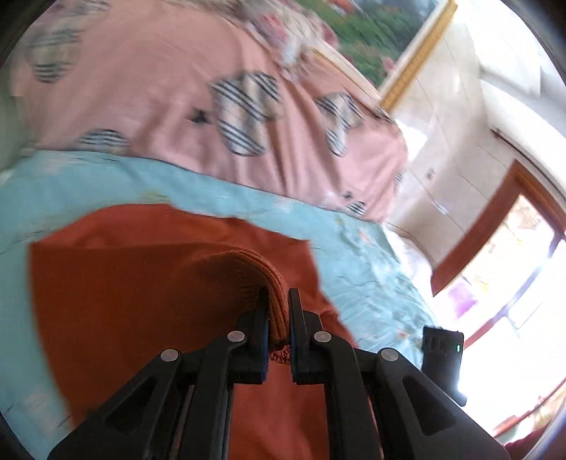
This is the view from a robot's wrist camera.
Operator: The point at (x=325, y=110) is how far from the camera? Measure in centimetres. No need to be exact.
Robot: 52 centimetres
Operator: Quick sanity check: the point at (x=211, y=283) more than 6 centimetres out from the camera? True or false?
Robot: True
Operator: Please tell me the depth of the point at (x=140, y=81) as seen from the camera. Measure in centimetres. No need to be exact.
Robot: 27 centimetres
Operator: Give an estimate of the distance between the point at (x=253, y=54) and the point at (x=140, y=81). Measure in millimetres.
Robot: 236 millimetres
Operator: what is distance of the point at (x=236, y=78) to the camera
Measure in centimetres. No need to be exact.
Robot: 35 centimetres
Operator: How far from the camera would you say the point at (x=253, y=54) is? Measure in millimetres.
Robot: 337 millimetres
